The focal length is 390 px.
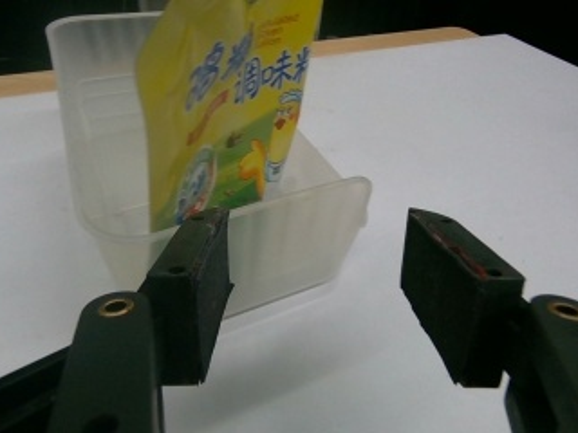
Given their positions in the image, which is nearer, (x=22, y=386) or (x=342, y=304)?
(x=22, y=386)

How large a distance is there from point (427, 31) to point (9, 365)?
0.726 m

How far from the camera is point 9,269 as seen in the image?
23.2 cm

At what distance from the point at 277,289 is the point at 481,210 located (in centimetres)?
19.2

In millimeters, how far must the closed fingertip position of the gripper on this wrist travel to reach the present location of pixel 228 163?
98

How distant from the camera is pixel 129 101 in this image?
0.871 ft

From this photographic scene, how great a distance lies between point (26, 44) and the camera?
1.487 m

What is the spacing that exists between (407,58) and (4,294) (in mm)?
512

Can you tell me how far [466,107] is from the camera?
442mm

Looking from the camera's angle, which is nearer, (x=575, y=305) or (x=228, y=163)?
(x=575, y=305)

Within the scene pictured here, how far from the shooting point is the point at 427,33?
66.7 centimetres

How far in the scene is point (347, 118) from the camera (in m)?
0.397

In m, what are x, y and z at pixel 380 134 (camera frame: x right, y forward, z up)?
(0.088, 0.383, 0.080)

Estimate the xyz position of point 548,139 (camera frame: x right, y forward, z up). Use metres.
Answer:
(0.267, 0.407, 0.079)

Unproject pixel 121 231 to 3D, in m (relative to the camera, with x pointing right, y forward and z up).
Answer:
(-0.111, 0.257, -0.010)

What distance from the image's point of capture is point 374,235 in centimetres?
28.3

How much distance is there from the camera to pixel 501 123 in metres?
0.422

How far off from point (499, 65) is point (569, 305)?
0.573m

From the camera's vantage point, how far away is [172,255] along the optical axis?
7.9cm

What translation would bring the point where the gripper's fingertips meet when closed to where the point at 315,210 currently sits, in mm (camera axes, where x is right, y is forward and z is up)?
(5, 70, 10)

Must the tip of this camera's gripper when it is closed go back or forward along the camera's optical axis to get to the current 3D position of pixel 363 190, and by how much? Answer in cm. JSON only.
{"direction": "forward", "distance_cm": 7.3}

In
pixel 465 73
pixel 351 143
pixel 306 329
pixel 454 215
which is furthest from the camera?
pixel 465 73

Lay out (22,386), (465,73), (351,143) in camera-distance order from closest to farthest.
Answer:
1. (22,386)
2. (351,143)
3. (465,73)

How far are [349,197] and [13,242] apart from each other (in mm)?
217

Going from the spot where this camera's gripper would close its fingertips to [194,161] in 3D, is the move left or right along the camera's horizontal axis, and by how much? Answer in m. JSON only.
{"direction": "left", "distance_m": 0.046}

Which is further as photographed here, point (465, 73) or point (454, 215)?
point (465, 73)

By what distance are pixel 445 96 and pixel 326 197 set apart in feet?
1.140
